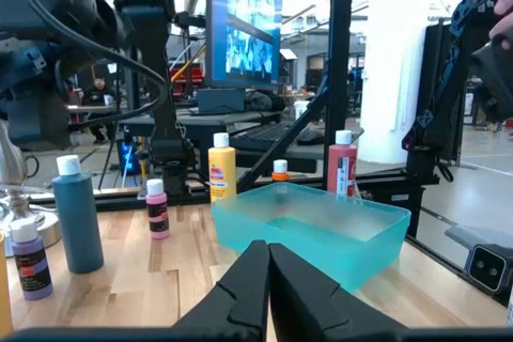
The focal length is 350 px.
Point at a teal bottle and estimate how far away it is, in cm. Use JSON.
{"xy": [73, 185], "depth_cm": 45.7}
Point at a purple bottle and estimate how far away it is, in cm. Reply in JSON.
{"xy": [27, 242], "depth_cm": 41.9}
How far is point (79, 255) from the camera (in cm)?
48.9
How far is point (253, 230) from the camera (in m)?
0.48
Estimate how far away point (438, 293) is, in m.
0.42
